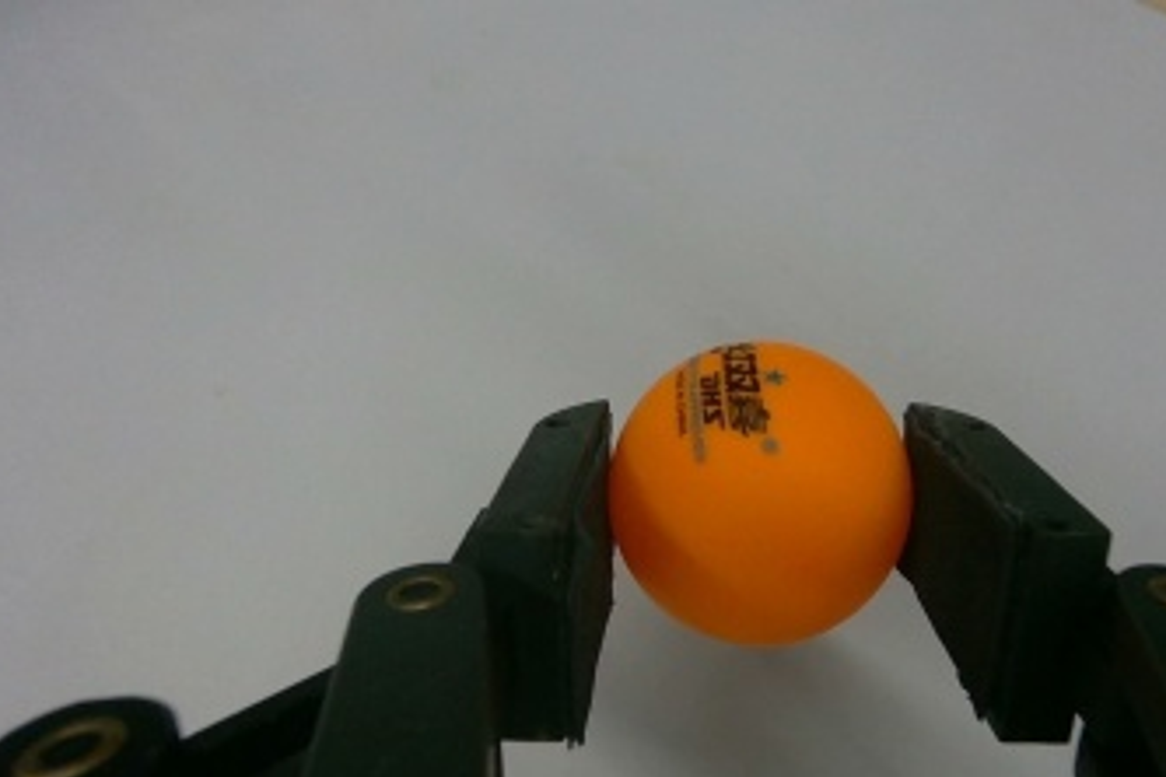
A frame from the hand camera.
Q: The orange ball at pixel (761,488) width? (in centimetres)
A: 3.4 centimetres
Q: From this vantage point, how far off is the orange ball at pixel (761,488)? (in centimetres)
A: 7.4 centimetres
